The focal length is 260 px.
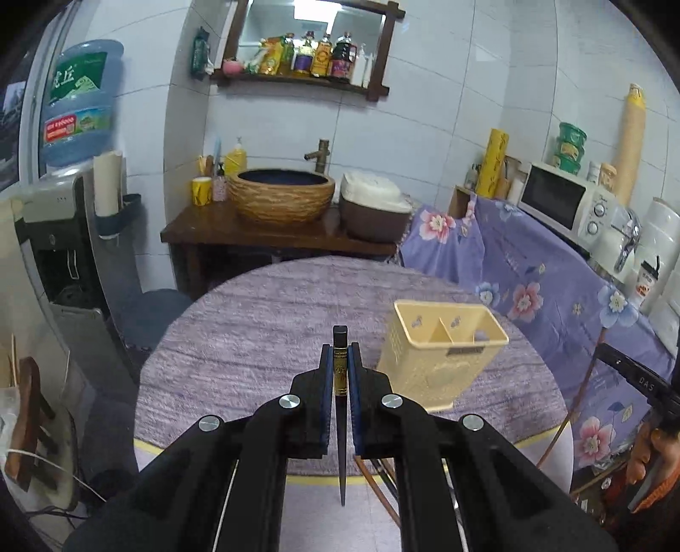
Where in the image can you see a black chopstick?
(341, 442)

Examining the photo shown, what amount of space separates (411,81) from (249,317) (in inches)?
47.75

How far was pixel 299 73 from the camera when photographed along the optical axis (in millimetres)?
773

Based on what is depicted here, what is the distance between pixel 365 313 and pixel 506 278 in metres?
0.714

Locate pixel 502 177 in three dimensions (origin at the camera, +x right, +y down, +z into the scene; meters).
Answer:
(0.791, -0.528, 1.018)

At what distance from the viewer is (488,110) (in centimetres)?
100.6

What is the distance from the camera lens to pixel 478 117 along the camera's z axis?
3.382 feet

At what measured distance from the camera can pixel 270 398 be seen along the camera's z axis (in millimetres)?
321

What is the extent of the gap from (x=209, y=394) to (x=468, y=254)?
0.933 metres

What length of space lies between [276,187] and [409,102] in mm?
801

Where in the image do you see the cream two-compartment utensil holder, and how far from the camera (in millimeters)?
[438, 361], 261 millimeters

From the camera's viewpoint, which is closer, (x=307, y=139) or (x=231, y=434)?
(x=231, y=434)

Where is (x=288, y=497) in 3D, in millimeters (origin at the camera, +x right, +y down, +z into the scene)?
(-57, 233, 212)

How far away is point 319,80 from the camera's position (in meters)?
0.797

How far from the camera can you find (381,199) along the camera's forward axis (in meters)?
0.734

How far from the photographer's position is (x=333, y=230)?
86.0cm

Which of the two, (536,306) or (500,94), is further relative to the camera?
(500,94)

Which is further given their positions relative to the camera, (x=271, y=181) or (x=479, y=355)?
(x=271, y=181)

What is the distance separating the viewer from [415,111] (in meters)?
1.001
